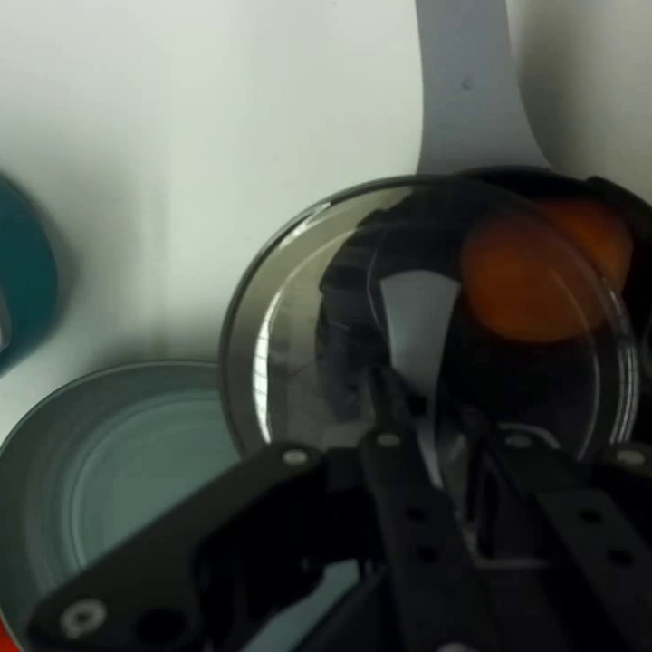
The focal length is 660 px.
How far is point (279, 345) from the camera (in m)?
0.198
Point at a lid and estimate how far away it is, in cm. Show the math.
Location: (421, 279)
Endpoints: (228, 313), (626, 316)
Size in pixels = √((626 − 228)² + (316 − 313)²) = 398 px
Real size ≈ 11.2 cm
Depth = focal length × real size ÷ size in pixels = 660 × 11.2 ÷ 398 = 18.6 cm
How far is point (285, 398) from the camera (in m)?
0.201
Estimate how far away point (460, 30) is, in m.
0.181
